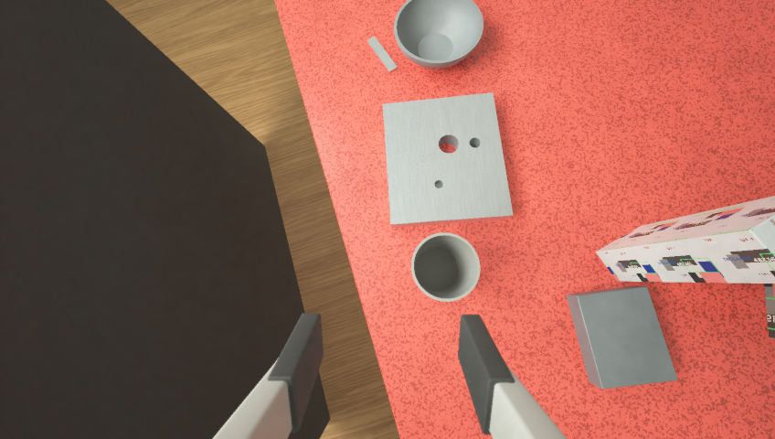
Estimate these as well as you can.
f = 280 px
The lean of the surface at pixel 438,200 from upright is 90 degrees.
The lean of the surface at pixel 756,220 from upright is 2 degrees.
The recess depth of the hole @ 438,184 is 0.012 metres.
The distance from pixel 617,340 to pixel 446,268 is 0.192 metres.
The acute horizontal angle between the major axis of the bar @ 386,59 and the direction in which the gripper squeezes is 59 degrees.
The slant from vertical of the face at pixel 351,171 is 90 degrees.
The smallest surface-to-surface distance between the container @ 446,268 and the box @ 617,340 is 0.125 metres.
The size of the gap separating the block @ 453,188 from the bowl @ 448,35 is 0.041 metres.
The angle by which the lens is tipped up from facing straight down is 13 degrees.
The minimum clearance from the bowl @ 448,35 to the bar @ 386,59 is 0.021 metres.
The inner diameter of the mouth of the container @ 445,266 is 0.059 metres.
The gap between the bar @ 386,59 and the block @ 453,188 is 0.065 metres.
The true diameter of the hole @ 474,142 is 0.014 metres.
